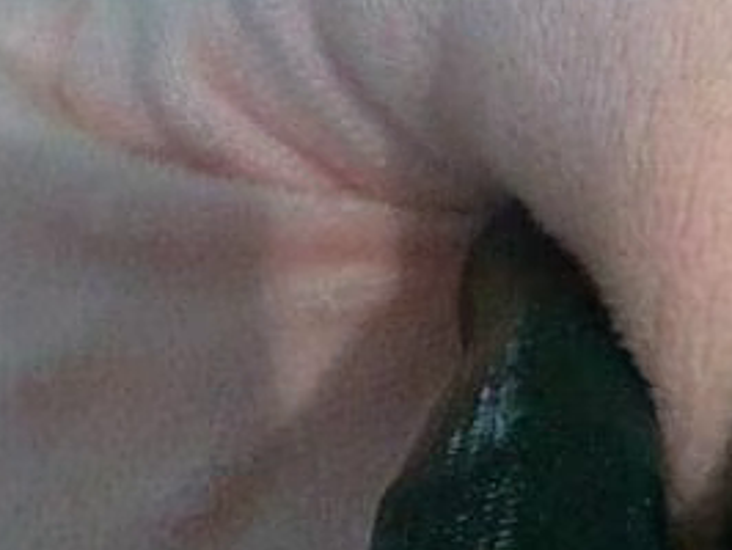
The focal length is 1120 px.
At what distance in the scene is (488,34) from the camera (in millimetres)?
77

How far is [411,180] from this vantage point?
0.10 metres

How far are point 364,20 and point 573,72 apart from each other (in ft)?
0.08

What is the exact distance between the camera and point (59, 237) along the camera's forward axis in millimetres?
116

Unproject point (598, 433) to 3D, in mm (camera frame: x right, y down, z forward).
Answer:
(13, 9, 62)

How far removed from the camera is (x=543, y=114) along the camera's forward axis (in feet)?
0.24

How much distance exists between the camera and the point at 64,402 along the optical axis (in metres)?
0.11

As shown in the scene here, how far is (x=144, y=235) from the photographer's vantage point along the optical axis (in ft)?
0.37

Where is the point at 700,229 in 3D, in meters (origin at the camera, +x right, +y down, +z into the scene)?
(0.020, -0.003, 0.065)

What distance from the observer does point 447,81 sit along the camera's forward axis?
83 mm

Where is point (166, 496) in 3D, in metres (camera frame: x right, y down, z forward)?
(-0.016, 0.018, 0.100)

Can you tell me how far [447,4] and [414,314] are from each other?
3.1 centimetres

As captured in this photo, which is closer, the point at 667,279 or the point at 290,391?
the point at 667,279

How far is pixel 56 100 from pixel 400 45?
53 millimetres

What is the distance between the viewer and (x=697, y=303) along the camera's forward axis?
0.214 ft

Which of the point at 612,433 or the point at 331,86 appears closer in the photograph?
the point at 612,433

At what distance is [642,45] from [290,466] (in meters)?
0.05

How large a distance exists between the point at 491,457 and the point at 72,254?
2.52 inches

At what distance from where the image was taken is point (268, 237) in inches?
4.26

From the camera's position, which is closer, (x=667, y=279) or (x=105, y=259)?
(x=667, y=279)

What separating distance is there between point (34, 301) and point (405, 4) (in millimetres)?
50
